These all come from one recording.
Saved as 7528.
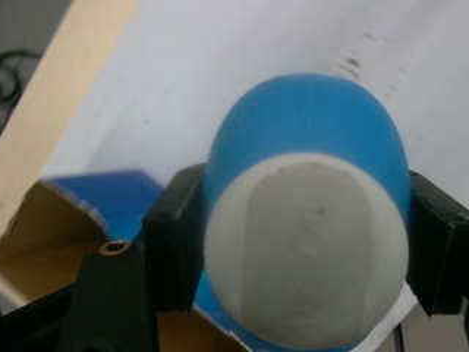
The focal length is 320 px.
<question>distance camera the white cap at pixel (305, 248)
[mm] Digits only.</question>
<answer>62</answer>
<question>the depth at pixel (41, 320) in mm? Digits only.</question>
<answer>69</answer>
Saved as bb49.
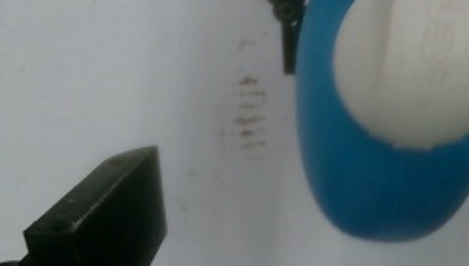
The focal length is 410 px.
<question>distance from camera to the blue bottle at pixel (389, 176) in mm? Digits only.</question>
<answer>95</answer>
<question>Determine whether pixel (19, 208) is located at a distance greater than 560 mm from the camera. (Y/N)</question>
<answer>N</answer>
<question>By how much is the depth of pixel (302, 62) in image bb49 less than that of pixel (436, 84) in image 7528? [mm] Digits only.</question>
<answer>235</answer>
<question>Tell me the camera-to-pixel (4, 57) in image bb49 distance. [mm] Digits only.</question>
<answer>406</answer>
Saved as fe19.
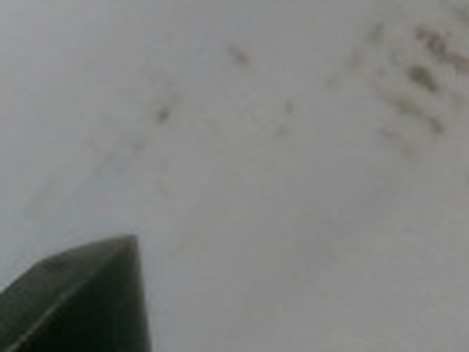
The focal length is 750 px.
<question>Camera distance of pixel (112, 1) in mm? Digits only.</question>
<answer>261</answer>
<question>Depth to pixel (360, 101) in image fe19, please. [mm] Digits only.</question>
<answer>246</answer>
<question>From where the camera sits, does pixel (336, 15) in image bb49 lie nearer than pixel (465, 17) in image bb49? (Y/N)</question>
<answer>N</answer>
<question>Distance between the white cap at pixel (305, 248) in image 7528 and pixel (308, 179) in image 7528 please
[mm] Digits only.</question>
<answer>14</answer>
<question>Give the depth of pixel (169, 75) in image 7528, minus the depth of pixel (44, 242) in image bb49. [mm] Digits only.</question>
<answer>346</answer>
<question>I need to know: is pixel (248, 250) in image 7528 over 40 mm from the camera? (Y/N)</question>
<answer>Y</answer>
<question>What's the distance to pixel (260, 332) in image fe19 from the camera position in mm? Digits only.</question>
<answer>255</answer>
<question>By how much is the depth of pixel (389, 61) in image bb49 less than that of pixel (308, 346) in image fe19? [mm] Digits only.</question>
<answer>179</answer>
